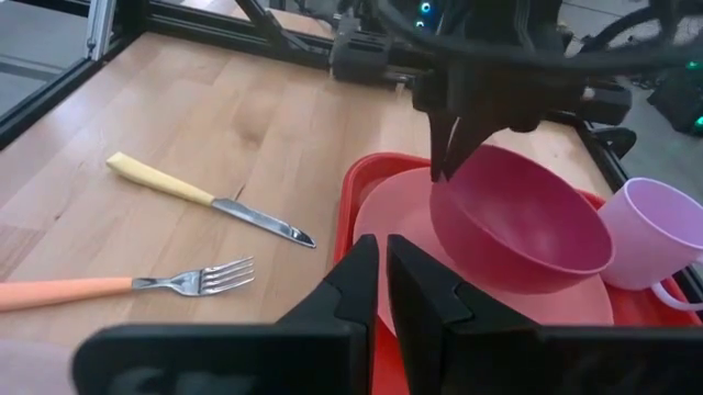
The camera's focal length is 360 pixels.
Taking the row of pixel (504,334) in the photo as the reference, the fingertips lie above it.
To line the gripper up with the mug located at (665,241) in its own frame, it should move 26 centimeters to the right and 9 centimeters down.
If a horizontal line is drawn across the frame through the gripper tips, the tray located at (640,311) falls below it.
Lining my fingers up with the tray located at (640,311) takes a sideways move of 28 centimeters to the right.
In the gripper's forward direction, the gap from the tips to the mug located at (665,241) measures 18 centimeters.
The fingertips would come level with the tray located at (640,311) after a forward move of 20 centimeters.
